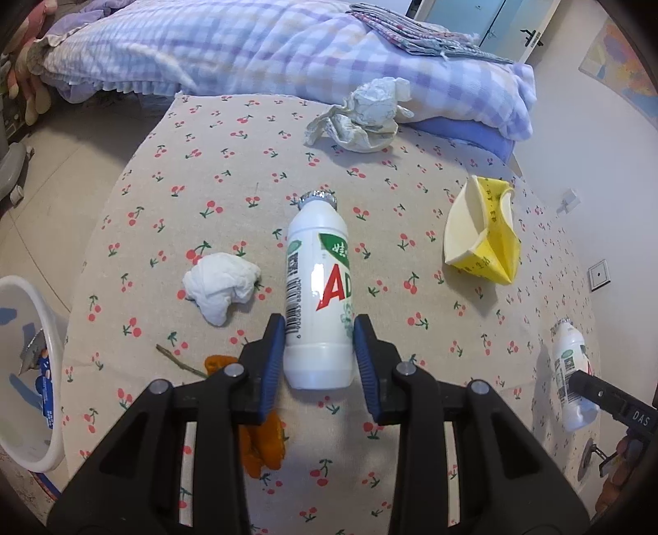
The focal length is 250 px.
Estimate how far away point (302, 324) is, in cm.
10.8
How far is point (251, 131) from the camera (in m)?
0.216
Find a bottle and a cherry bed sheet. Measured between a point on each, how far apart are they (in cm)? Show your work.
Bottle: at (319, 296), depth ≈ 11.4 cm
Cherry bed sheet: at (230, 173), depth ≈ 18.7 cm
Gap in the image plane ≈ 11.1 cm
Depth gap = 18.7 − 11.4 = 7.3 cm
Straight-line distance = √(gap in the image plane² + depth gap²) = √(11.1² + 7.3²) = 13.3 cm
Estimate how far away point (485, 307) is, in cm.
18.4
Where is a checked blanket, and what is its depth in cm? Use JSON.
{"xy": [255, 45], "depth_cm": 26.4}
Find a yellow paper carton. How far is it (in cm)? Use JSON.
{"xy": [483, 237], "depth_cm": 16.9}
